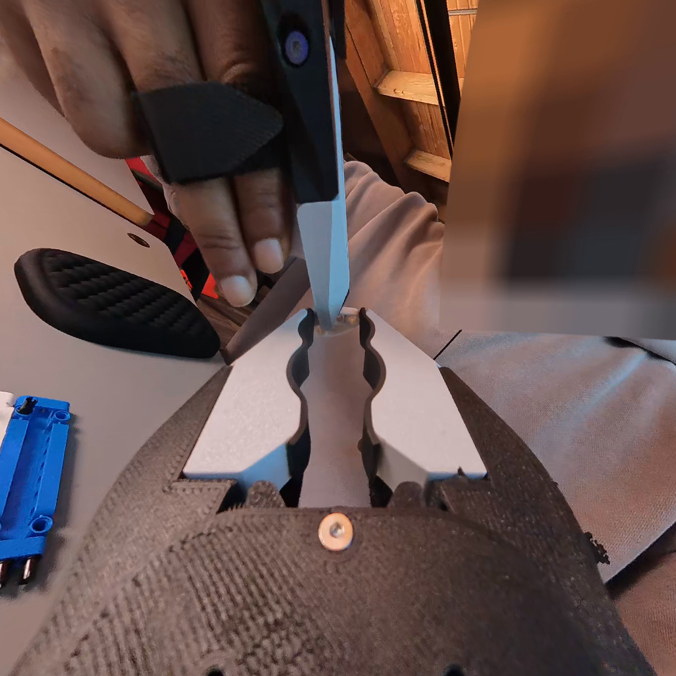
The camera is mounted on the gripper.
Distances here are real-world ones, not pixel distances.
how far the spot at pixel (279, 138) from the spot at pixel (352, 7)
Tell me briefly.
4715 millimetres or so.
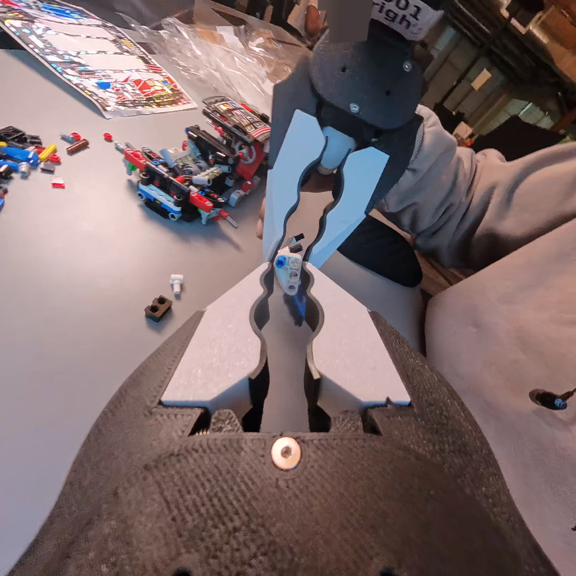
how far the spot at pixel (6, 455) from the spot at pixel (438, 478)
Tell me briefly.
168 millimetres or so.
